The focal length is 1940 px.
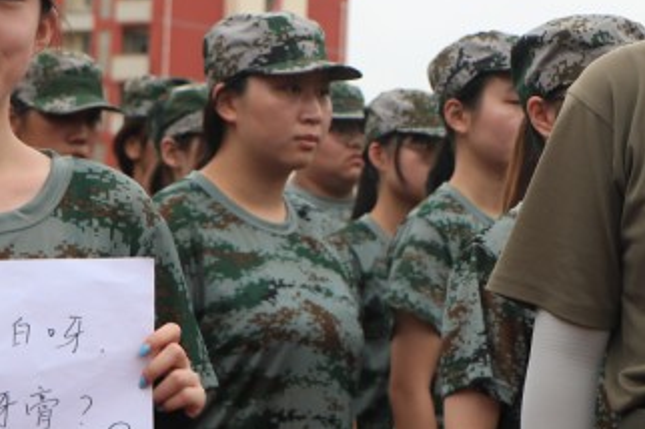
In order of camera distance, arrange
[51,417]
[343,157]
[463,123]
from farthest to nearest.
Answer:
[343,157], [463,123], [51,417]

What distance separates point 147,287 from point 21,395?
0.30m

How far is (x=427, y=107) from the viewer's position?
1040cm

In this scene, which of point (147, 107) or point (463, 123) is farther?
point (147, 107)

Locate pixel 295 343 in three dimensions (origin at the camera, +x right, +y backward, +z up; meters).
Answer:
(-0.08, -6.12, -0.40)

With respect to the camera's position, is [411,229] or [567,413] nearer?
[567,413]

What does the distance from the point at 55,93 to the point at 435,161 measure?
195 centimetres

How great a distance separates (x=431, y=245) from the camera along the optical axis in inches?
270

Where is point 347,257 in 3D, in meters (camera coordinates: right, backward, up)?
(0.09, -7.02, -0.16)

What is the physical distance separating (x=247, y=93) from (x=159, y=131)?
434 cm

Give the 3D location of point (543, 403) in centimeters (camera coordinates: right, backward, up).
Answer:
(42, -370, -36)

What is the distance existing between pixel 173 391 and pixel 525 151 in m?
2.11

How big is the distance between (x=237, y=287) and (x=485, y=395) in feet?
4.10

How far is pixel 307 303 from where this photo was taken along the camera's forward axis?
20.4 ft

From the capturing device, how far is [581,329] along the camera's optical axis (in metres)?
3.66

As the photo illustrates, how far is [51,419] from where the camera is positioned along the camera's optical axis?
3.62 meters

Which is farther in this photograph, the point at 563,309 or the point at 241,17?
the point at 241,17

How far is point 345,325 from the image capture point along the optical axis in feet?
20.8

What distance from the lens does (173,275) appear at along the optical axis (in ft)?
12.8

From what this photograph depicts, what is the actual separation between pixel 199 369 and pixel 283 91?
2957mm

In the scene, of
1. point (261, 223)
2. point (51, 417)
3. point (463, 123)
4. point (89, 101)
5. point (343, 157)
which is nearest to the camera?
point (51, 417)

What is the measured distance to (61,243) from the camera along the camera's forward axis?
3.70 meters

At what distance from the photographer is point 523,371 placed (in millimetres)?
4976
